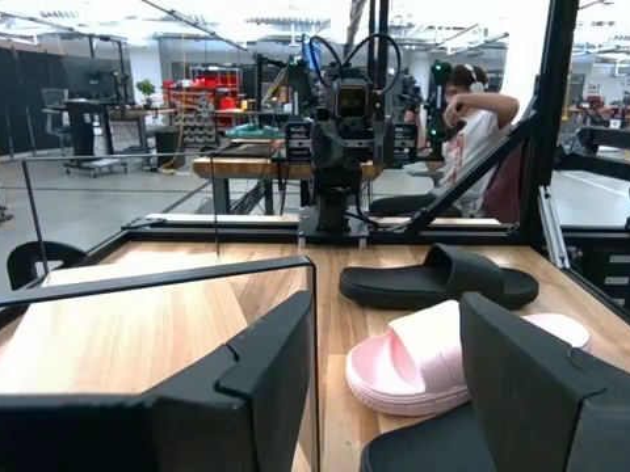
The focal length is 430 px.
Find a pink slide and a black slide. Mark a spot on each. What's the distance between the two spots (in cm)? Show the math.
Pink slide: at (406, 379), depth ≈ 37.1 cm
Black slide: at (454, 273), depth ≈ 52.1 cm
Offset in the image plane ≈ 11.2 cm
Depth offset = 52.1 - 37.1 = 15.0 cm
Total distance = √(offset in the image plane² + depth offset²) = √(11.2² + 15.0²) = 18.7 cm
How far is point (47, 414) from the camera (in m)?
0.035
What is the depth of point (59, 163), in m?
4.956
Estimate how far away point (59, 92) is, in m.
4.755
